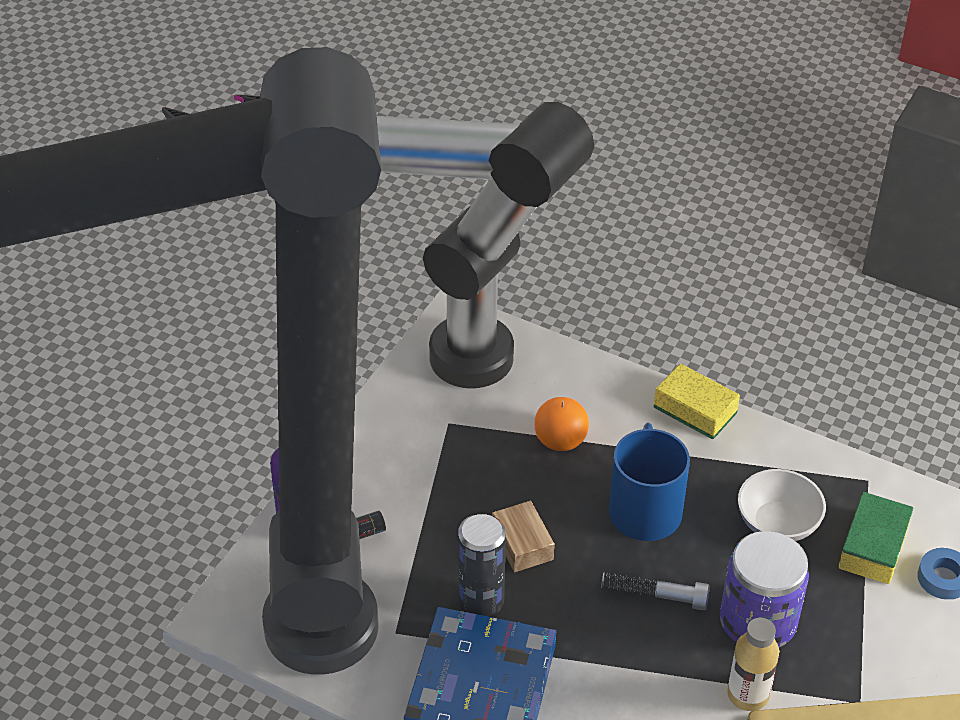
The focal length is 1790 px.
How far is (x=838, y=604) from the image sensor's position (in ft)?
6.831

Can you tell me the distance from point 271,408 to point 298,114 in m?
1.706

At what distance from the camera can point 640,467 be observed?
7.147ft

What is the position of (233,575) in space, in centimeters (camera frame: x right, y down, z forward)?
(-29.0, 25.4, 210.6)

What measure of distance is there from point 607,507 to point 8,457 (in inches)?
51.32

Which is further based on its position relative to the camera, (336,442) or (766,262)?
(766,262)

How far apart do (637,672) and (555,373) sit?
1.536ft

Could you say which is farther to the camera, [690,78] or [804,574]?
[690,78]

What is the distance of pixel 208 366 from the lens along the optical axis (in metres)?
3.210

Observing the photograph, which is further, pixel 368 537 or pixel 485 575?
pixel 368 537

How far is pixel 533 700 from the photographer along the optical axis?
1.952m

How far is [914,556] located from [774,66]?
1905 mm

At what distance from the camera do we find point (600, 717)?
77.78 inches

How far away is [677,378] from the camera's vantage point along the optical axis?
228.0cm

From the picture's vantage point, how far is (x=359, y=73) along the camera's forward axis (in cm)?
153.7

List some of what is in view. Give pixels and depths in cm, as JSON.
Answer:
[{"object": "mug", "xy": [643, 501], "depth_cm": 209.2}, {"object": "block", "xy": [525, 536], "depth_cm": 210.8}]

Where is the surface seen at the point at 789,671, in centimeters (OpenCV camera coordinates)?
(34.9, 35.1, 201.8)

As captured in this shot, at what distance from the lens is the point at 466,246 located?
215.7cm
